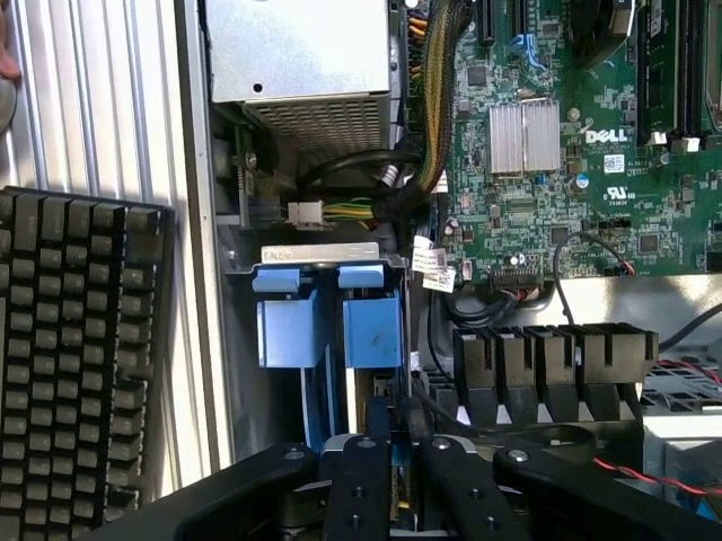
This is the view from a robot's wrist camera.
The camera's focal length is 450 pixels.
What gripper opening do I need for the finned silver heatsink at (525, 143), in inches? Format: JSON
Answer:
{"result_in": 1.7}
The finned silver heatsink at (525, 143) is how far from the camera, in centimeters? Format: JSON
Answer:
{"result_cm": 28.4}
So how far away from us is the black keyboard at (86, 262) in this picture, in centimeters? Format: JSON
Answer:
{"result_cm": 30.4}
